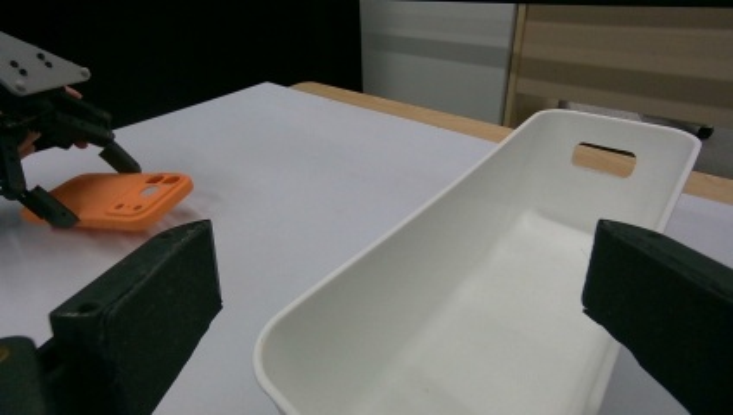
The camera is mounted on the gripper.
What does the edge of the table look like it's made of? Light-coloured wood
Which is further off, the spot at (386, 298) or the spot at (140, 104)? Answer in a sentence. When the spot at (386, 298) and the spot at (140, 104) are compared by camera distance, the farther is the spot at (140, 104).
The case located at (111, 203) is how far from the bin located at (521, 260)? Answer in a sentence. Between the bin located at (521, 260) and the case located at (111, 203), the distance is 34.4 centimeters.
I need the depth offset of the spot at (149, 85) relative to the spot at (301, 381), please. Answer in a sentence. Depth-wise, the spot at (149, 85) exceeds the spot at (301, 381) by 91.7 centimeters.
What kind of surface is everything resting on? Everything rests on a tabletop with a smooth, pale covering and a light wood-coloured edge.
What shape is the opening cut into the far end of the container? A rounded, elongated slot
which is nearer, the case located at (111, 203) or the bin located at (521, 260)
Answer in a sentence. Comparing how far the case located at (111, 203) and the bin located at (521, 260) are from the camera, the nearer is the bin.
